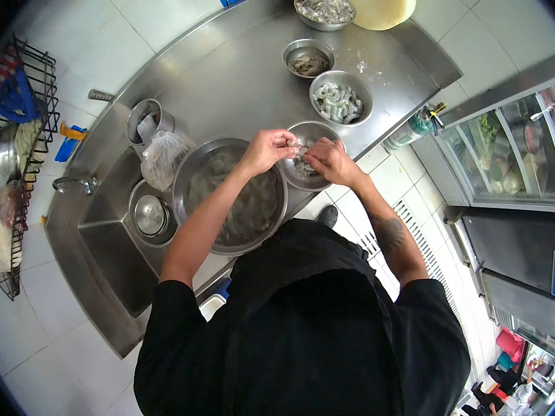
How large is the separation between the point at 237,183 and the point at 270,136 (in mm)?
112

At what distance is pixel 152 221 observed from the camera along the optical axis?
0.900m

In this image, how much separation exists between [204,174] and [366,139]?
1.693 ft

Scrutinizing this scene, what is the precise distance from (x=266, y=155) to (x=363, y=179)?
0.205 meters

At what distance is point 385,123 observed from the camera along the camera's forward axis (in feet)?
2.033

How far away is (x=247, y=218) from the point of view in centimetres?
58.5

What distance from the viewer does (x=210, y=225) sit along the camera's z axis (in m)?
0.388

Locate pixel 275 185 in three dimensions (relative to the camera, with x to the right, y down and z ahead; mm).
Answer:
(-4, -60, 571)

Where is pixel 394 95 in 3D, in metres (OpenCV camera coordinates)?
(0.413, -0.410, 0.610)

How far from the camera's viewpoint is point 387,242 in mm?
400

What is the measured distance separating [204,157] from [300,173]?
0.912ft

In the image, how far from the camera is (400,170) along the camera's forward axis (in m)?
1.421

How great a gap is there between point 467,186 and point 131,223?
211.4cm

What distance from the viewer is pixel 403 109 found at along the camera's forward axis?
612mm

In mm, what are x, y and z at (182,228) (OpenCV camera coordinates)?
(-176, 37, 369)

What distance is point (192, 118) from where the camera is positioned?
735 mm

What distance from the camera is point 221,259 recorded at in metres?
0.652
